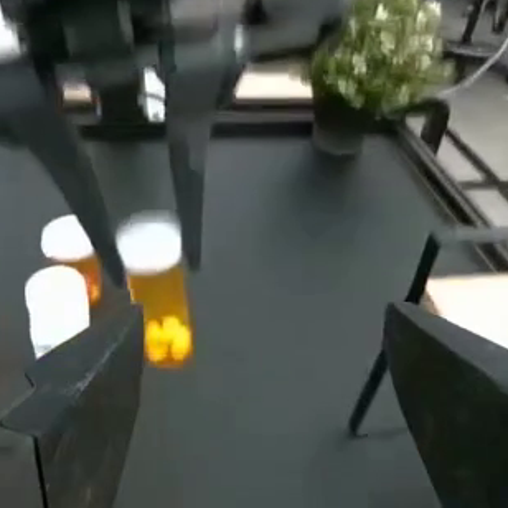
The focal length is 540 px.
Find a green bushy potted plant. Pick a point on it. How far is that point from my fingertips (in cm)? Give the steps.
Where the fingertips would meet: pixel (263, 323), depth ≈ 10.9 cm
Green bushy potted plant: pixel (376, 70), depth ≈ 55.3 cm
Forward = object depth - fingertip depth = 55.3 - 10.9 = 44.4 cm
Right of the fingertips ≈ 16.1 cm
Down from the fingertips ≈ -18.7 cm
Distance = √(forward² + right² + down²) = √(44.4² + 16.1² + (-18.7)²) = 50.8 cm
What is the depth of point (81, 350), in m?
0.081
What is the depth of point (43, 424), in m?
0.060
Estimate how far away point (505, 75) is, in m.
3.188
